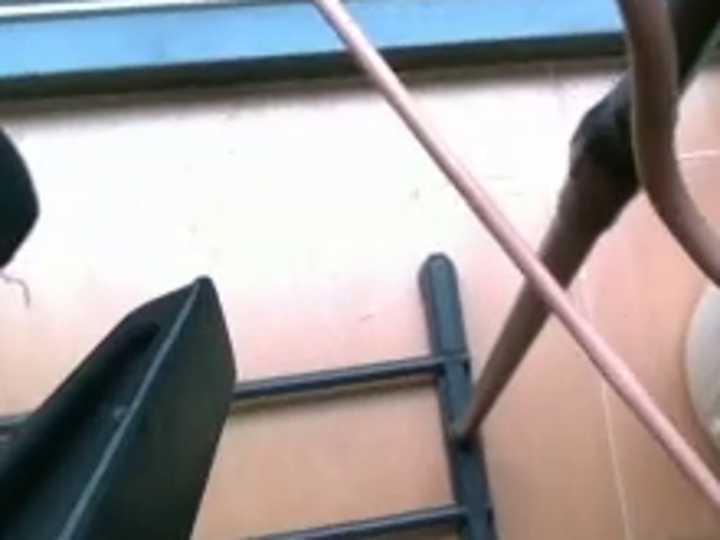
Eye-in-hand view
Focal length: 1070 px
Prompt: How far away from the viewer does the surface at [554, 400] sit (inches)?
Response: Approximately 47.2in.

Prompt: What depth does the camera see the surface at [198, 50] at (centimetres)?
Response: Somewhere near 128.6cm.

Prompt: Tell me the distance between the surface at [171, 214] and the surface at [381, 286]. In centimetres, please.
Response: They're about 25.0cm apart.

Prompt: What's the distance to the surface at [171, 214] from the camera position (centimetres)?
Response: Estimated at 127.4cm.

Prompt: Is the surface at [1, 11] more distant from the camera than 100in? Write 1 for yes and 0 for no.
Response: 0

